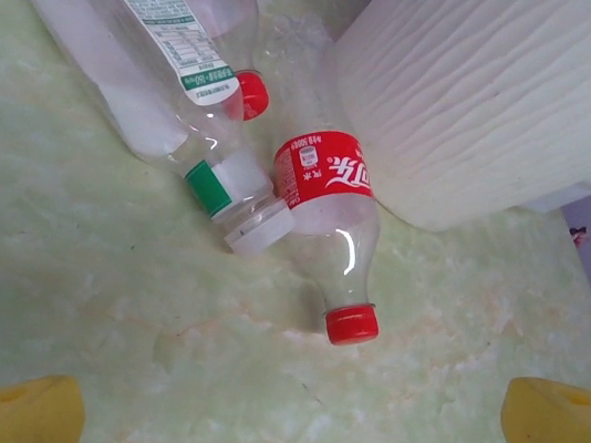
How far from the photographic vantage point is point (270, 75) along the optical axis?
0.334m

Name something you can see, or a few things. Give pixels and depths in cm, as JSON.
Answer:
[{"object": "green-and-white label", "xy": [183, 47], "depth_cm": 22.6}, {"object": "red cap", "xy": [352, 325], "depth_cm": 24.6}]

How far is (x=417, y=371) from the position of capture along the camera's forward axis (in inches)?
12.88

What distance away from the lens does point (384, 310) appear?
1.088 ft

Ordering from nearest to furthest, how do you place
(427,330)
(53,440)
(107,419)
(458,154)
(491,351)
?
(53,440), (107,419), (458,154), (427,330), (491,351)

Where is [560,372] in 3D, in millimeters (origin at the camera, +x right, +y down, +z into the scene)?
(292, 166, 475)

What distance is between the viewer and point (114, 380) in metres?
0.194

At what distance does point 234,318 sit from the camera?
0.246 m

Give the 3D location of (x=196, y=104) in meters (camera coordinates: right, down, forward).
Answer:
(-0.052, -0.061, 0.228)

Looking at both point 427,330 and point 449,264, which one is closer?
point 427,330

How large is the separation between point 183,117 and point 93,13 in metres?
0.089

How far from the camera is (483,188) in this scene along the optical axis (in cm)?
34.1

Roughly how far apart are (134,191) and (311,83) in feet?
0.511

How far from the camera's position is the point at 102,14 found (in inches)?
9.60

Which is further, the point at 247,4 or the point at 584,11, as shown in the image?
the point at 247,4

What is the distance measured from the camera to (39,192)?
8.16 inches

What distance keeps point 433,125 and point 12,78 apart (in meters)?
0.260

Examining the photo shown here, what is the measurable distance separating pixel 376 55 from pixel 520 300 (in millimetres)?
324
